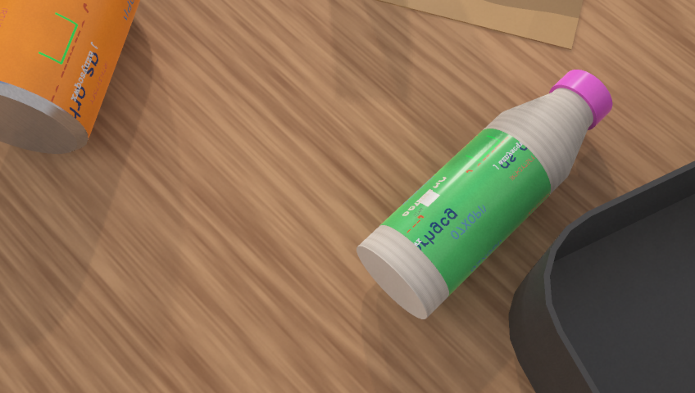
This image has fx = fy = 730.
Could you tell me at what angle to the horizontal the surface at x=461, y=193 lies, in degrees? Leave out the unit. 9
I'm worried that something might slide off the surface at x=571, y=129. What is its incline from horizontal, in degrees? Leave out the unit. 37
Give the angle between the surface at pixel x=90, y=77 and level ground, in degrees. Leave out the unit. 75
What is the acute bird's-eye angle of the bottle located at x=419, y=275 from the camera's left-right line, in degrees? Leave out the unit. 44
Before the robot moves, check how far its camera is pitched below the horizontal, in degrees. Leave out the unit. 68
